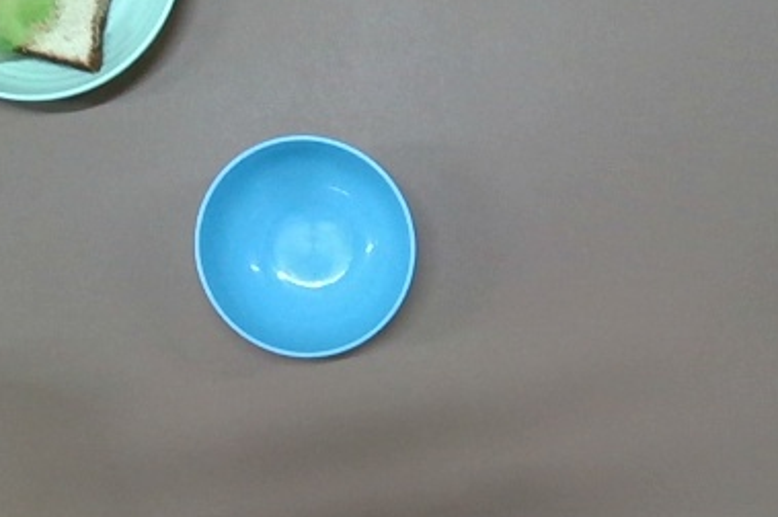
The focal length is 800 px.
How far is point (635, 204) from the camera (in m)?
0.540
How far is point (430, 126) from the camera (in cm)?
52.7
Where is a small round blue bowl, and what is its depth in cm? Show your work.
Location: (304, 239)
Opposite edges: (226, 167), (385, 325)
Size in the image = sqrt((385 - 226)**2 + (325 - 167)**2) = 224 px
True size ~ 13.6 cm
Distance = focal length * true size / size in the image = 800 * 13.6 / 224 = 48.6 cm
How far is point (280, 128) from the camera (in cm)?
52.4
